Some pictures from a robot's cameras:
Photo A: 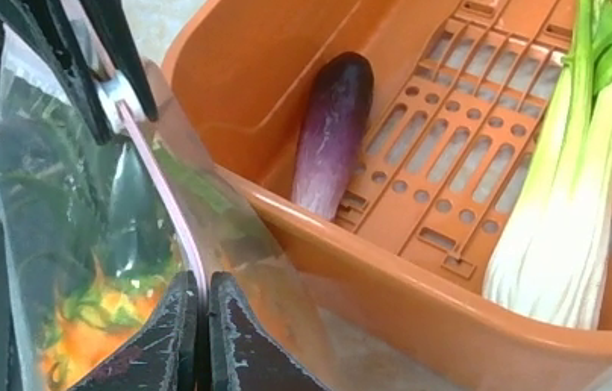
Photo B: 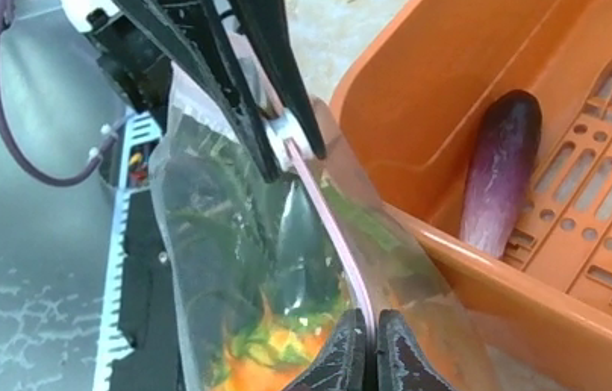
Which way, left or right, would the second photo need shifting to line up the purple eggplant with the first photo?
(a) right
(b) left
b

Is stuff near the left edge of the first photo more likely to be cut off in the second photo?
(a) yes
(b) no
b

